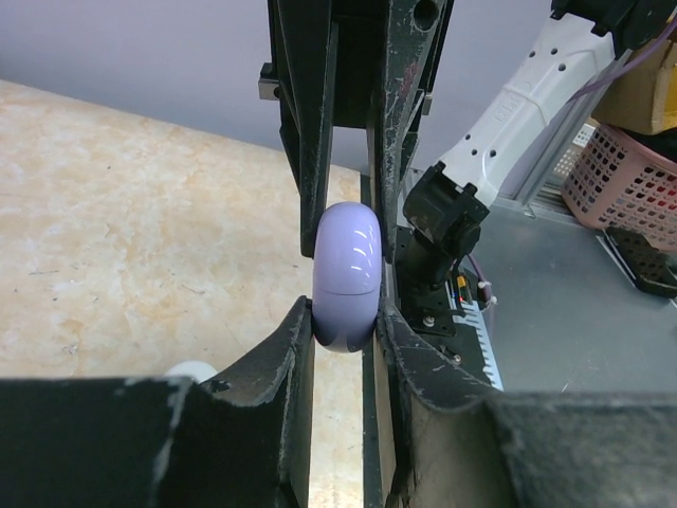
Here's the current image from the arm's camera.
(1) In this picture, how far from the camera is the point at (22, 478) (mm)? Format: JSON
Solution: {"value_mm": 30}
(2) Tell me the distance from the viewpoint to the point at (197, 170). Answer in mm. Format: JSON
Solution: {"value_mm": 609}
(3) Report the depth value at the point at (193, 231). Answer in mm. Format: JSON
Solution: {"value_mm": 510}
(4) closer to camera: the point at (523, 358) or the point at (607, 204)? Format: JSON
Solution: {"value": "point at (523, 358)"}
(5) Give me the range from the camera to the point at (470, 155). Answer in mm. Format: JSON
Solution: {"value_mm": 440}
